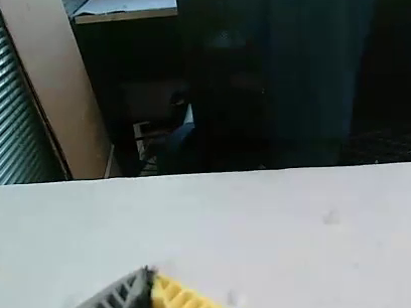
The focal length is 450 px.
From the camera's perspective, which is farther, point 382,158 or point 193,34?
point 382,158

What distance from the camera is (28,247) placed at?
45.0 centimetres

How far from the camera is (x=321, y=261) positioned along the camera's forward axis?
39.5 centimetres

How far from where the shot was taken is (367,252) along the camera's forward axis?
1.315 feet

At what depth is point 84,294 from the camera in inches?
15.07

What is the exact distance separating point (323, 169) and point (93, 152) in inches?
37.49

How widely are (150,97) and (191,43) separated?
3.495 feet

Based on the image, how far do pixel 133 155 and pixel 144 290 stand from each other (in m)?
1.619

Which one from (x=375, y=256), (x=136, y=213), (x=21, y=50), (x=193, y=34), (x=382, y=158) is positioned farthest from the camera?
(x=21, y=50)

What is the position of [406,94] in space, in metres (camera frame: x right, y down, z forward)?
(0.296, -0.087, 0.697)

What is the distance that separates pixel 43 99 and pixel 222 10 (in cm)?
64.3

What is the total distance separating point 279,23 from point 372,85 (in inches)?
8.23

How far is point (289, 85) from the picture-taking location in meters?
0.539

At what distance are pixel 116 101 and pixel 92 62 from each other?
6.52 inches

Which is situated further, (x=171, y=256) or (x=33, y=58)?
(x=33, y=58)

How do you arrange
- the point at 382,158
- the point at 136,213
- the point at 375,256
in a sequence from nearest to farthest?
the point at 375,256
the point at 136,213
the point at 382,158

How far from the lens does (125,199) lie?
0.513 m

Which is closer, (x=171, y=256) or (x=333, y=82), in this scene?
(x=171, y=256)

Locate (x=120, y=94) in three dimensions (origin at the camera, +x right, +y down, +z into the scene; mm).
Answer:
(-312, -219, 1671)

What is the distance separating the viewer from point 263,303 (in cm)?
35.7

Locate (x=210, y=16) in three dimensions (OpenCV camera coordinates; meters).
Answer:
(0.005, -0.170, 0.581)

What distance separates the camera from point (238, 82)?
600 mm

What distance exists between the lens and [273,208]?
0.471 meters
